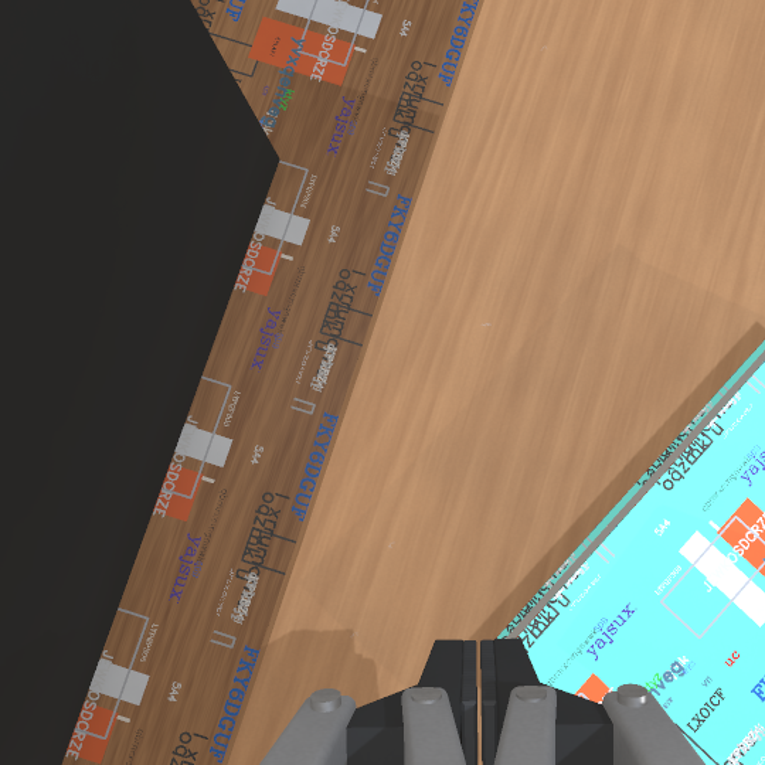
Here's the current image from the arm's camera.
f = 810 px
Sighting down the gripper, is point x=669, y=544 within 32 millimeters of that line? -> No.
What is the current distance between the fingertips and point x=666, y=663? Roughly is fine. -> Around 78 millimeters.
How far is point x=669, y=544 from me, looking through this camera? Roughly is fine. -> Around 213 millimeters.
how far from point x=537, y=271 are the gripper tips right now
Roughly is fine. -> Around 136 millimeters.
